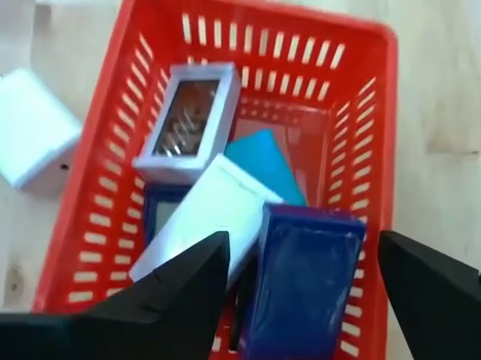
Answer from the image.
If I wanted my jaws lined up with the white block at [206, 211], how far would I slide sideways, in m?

Approximately 0.037 meters left.

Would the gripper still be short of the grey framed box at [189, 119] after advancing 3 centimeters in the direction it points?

yes

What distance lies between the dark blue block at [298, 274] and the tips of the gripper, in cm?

Approximately 1.1 centimeters.

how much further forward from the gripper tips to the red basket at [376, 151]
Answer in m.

Roughly 0.032 meters.

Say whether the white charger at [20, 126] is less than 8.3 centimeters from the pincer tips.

no

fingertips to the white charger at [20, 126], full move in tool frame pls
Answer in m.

You'd move 0.121 meters left, 0.030 meters up and 0.045 meters forward.

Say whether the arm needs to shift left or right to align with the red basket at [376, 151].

I'm going with right.

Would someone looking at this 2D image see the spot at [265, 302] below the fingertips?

Yes.

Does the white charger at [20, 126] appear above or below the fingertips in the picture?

In the picture, the white charger at [20, 126] is above the fingertips.

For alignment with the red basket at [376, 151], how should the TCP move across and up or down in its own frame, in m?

In the end effector's frame, pointing the fingers straight at the red basket at [376, 151] calls for a shift of 0.029 meters right and 0.023 meters up.

